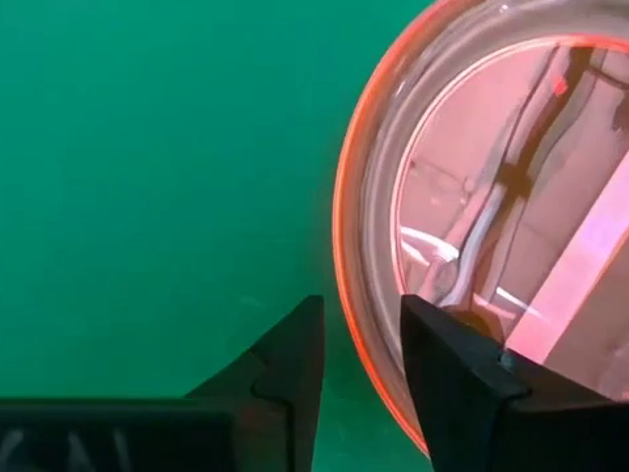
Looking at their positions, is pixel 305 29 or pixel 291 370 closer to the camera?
pixel 291 370

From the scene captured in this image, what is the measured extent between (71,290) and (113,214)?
25mm

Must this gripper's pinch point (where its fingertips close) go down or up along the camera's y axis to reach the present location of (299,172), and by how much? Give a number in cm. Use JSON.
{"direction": "up", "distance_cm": 3.8}

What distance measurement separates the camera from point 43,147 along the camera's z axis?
0.128 m

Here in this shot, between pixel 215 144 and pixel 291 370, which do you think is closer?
pixel 291 370

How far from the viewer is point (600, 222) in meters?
0.129

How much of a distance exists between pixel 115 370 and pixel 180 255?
39mm

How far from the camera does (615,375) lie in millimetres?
124

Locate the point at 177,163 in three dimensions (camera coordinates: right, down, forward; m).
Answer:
(-0.040, -0.021, 0.126)

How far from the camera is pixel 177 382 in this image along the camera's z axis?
0.405 feet

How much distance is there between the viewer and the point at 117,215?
126mm

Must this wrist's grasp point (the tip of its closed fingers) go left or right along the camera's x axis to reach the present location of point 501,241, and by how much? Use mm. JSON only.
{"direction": "right", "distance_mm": 44}

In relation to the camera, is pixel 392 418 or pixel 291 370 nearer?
pixel 291 370

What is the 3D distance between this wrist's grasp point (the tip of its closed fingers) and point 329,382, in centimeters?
2.6

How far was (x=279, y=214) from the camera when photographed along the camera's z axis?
0.125 metres

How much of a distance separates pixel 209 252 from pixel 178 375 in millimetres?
37

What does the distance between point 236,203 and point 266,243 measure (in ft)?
0.048

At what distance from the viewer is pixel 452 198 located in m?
0.127

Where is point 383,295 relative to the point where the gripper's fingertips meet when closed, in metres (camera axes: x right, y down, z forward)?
(0.008, -0.002, 0.014)

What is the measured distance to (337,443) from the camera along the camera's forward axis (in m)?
0.119

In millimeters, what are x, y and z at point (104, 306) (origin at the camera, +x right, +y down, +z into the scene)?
(-62, 21, 125)

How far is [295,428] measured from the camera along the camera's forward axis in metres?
0.063

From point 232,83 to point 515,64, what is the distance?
0.088m

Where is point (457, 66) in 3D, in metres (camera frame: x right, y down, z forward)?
(0.044, -0.052, 0.130)

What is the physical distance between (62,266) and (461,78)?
0.132 meters
